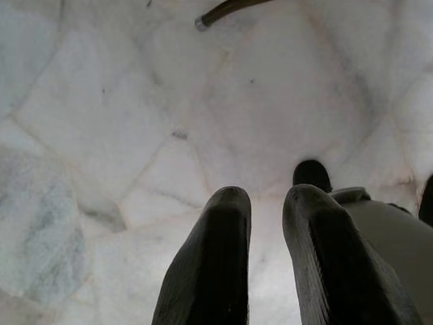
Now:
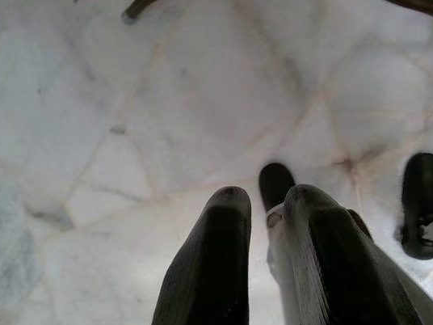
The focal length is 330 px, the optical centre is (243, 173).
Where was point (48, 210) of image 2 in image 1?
[102, 210]
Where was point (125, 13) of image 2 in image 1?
[199, 20]
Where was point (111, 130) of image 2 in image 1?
[172, 134]
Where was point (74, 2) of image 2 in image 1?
[147, 7]
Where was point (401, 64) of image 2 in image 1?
out of view
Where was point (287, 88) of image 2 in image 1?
[355, 104]
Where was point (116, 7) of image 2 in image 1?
[189, 14]
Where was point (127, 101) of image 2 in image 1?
[191, 106]
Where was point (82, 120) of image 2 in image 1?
[144, 122]
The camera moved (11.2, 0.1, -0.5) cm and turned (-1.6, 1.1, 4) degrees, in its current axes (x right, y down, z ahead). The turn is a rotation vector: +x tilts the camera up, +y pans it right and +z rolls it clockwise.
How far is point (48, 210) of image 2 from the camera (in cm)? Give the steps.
Match in image 1: (102, 210)
Lens distortion: small
With the camera's turn undone = (102, 210) rotated by (1.6, -1.1, -4) degrees = (98, 211)
Parallax in x = 98 - 48 = 50 px
Pixels from centre = 98 - 243 = -145 px
Depth = (focal length * move right - pixels from centre * move ahead) / parallax = (330 * 11.2 - (-145) * (-0.5)) / 50 = (3696 - 72.5) / 50 = 3623.5 / 50 = 72.5 cm
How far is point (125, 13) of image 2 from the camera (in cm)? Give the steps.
Match in image 1: (199, 20)
Lens distortion: small
With the camera's turn undone = (199, 20) rotated by (1.6, -1.1, -4) degrees = (181, 12)
Parallax in x = 181 - 125 = 56 px
Pixels from centre = 181 - 243 = -62 px
Depth = (focal length * move right - pixels from centre * move ahead) / parallax = (330 * 11.2 - (-62) * (-0.5)) / 56 = (3696 - 31) / 56 = 3665 / 56 = 65.4 cm
